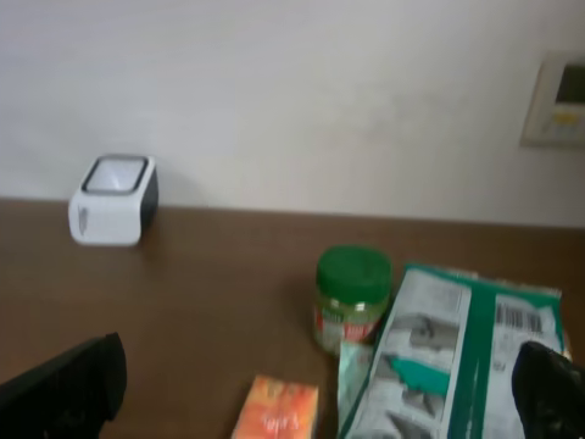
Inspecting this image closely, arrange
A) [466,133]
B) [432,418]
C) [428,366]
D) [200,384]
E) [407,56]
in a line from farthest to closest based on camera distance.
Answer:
[466,133] > [407,56] > [200,384] > [428,366] > [432,418]

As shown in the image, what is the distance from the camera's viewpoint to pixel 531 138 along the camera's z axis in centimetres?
56.6

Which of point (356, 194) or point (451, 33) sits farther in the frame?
point (356, 194)

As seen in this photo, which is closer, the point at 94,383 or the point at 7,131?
the point at 94,383

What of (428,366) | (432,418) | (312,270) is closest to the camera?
(432,418)

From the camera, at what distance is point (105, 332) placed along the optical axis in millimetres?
378

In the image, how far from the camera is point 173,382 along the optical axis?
1.076ft

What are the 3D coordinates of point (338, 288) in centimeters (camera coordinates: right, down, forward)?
(3.8, 5.6, 32.1)

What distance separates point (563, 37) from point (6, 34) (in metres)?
0.761

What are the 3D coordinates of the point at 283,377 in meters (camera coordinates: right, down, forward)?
(-0.007, 0.134, 0.335)

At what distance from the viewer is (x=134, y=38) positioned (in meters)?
0.549

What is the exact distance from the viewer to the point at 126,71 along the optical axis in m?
0.568

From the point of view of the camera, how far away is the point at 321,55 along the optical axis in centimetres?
54.2

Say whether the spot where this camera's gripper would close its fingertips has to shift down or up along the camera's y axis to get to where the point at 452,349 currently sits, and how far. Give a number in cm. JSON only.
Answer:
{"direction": "down", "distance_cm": 6.2}

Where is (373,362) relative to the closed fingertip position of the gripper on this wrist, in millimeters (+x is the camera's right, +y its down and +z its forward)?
(55, 70, 191)

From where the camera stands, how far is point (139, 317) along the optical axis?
39.9 centimetres

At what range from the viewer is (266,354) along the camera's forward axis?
35.8 centimetres

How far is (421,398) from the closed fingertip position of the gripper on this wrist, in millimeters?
199

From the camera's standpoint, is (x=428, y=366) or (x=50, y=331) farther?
(x=50, y=331)

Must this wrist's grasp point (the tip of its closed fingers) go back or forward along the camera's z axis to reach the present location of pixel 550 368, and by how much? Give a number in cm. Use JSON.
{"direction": "back", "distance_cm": 1.8}

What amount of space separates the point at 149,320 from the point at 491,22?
555mm

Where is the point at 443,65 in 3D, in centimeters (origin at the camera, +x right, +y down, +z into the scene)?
(20.9, -21.4, 53.6)

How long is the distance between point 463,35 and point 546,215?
0.317 metres

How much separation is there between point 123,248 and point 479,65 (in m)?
0.539

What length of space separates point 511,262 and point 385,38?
348 millimetres

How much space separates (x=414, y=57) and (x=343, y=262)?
1.142 feet

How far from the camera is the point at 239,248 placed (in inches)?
20.89
